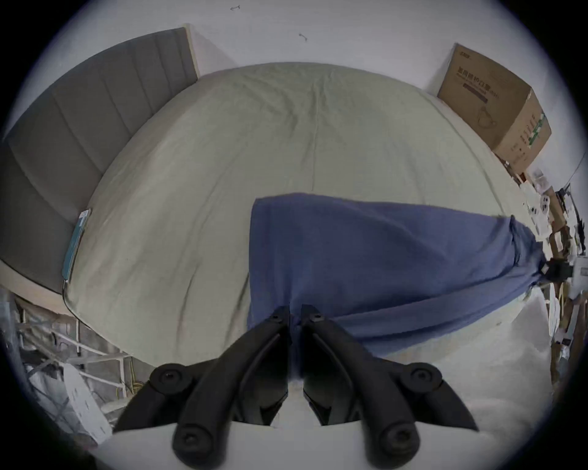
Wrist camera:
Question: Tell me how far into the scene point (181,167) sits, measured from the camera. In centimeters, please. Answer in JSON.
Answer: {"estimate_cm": 22.6}

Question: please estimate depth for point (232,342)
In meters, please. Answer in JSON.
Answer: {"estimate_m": 0.127}

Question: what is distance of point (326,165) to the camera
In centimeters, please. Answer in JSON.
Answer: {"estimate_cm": 22.1}

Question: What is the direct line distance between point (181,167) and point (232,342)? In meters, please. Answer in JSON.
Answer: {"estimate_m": 0.256}

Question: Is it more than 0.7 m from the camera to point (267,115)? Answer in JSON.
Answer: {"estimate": false}

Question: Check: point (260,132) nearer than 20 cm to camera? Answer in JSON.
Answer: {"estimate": false}

